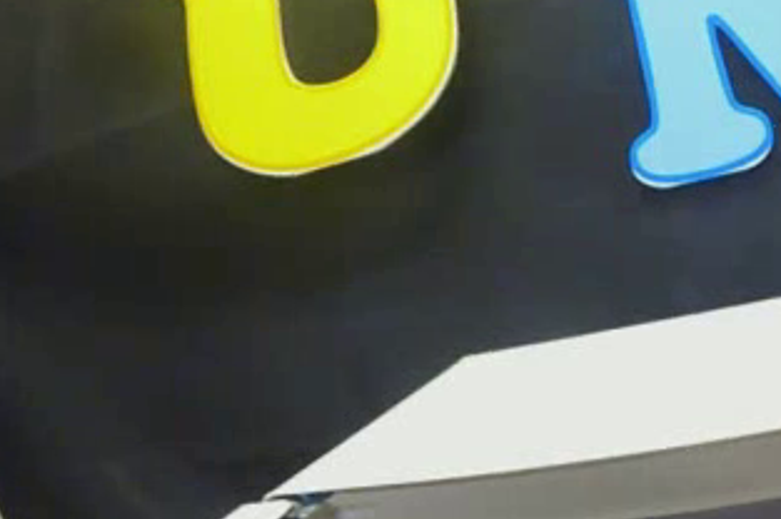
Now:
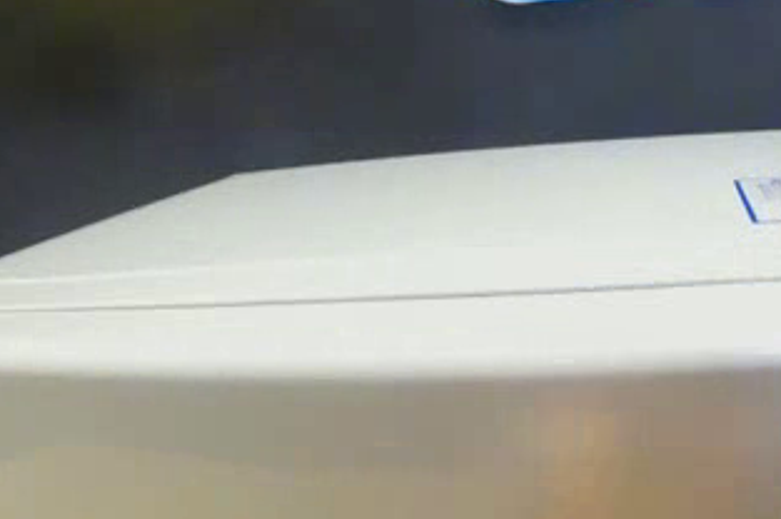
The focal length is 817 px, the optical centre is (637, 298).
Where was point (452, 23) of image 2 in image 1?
[611, 207]
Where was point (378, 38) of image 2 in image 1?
[555, 222]
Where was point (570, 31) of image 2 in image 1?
[712, 203]
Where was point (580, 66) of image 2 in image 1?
[730, 230]
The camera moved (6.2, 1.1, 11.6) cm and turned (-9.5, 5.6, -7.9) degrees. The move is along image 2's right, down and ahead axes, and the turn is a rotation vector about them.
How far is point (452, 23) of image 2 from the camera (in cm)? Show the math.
Same point in image 1: (611, 207)
Lens distortion: too large to triangulate
Depth ≈ 48.9 cm
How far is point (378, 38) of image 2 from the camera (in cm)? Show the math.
Same point in image 1: (555, 222)
Lens distortion: too large to triangulate
Depth ≈ 49.3 cm
